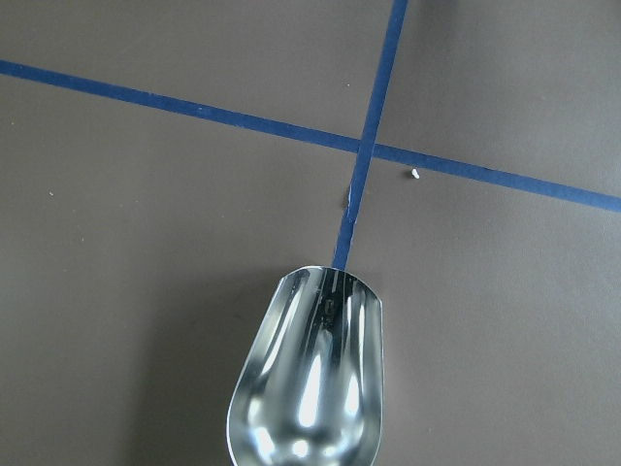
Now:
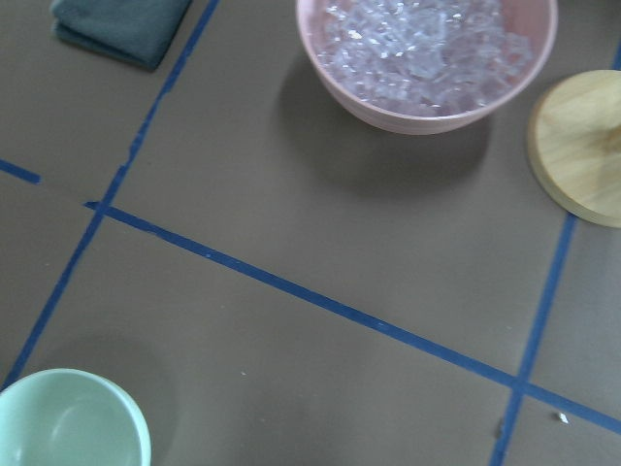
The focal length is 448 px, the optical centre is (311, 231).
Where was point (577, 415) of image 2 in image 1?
[430, 168]
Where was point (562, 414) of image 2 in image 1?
[413, 170]
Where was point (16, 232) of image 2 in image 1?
out of view
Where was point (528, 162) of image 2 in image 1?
out of view
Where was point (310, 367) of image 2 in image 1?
[128, 172]
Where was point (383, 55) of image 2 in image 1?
out of view
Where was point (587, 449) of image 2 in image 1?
[444, 203]
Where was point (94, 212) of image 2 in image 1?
out of view
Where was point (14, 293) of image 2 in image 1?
out of view
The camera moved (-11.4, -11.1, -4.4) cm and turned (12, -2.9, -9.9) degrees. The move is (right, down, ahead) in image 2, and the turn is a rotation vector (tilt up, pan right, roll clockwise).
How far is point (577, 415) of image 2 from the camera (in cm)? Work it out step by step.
In image 1: (430, 168)
Lens distortion: small
Without the rotation = (430, 168) rotated by (-12, 2.9, 9.9) degrees = (455, 285)
Parallax in y = 285 - 415 = -130 px
Pixels from centre = 285 - 231 = 54 px
Depth = (focal length * move down - pixels from centre * move ahead) / parallax = (448 * (-11.1) - 54 * (-4.4)) / (-130) = (-4972.8 - (-237.6)) / (-130) = -4735.2 / (-130) = 36.4 cm
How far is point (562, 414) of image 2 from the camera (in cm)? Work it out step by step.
In image 1: (413, 170)
Lens distortion: small
Without the rotation = (413, 170) rotated by (-12, 2.9, 9.9) degrees = (438, 284)
Parallax in y = 284 - 414 = -130 px
Pixels from centre = 284 - 231 = 53 px
Depth = (focal length * move down - pixels from centre * move ahead) / parallax = (448 * (-11.1) - 53 * (-4.4)) / (-130) = (-4972.8 - (-233.2)) / (-130) = -4739.6 / (-130) = 36.5 cm
